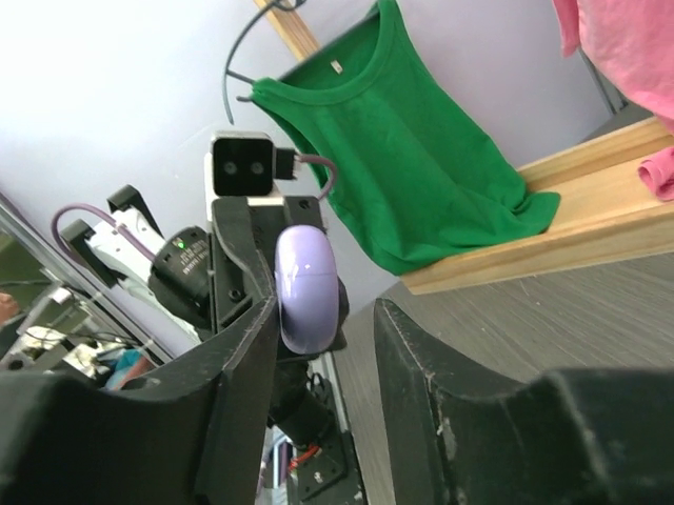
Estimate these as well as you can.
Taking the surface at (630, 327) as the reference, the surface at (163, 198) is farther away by 36 cm.
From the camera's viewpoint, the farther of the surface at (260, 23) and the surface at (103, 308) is the surface at (103, 308).
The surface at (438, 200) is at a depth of 66 cm.
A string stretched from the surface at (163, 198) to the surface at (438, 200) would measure 49 cm.
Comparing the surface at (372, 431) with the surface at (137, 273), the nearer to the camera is the surface at (137, 273).
